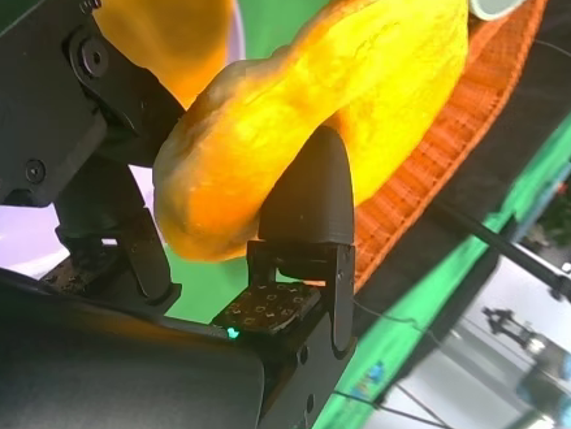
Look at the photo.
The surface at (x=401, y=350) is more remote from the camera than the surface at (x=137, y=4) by 88.1 cm.
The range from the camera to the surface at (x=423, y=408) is 196.7 cm.
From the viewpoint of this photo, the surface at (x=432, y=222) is 94.9 cm away.
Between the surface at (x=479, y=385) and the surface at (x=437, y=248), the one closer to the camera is the surface at (x=437, y=248).
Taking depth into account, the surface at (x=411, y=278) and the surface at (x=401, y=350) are 22.8 cm apart.
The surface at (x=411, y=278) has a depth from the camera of 91.7 cm.
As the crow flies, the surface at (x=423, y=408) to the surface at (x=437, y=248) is 127.5 cm.
